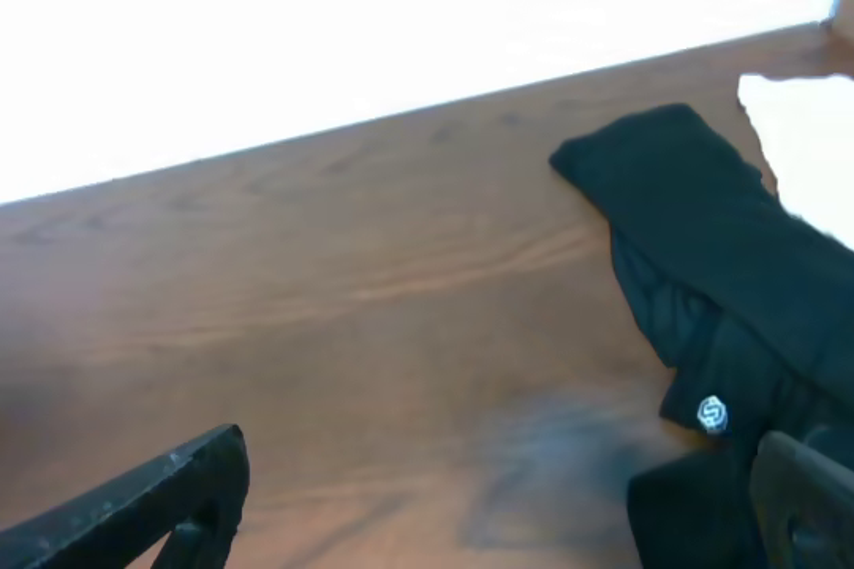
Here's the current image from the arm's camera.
> What distance is the black garment located at (794, 331) from the camera at? No need to be exact. Say it as you would aloud.
Thirty-one centimetres
> Left of the end effector or right of it, where's the black garment located at (794, 331)?
Right
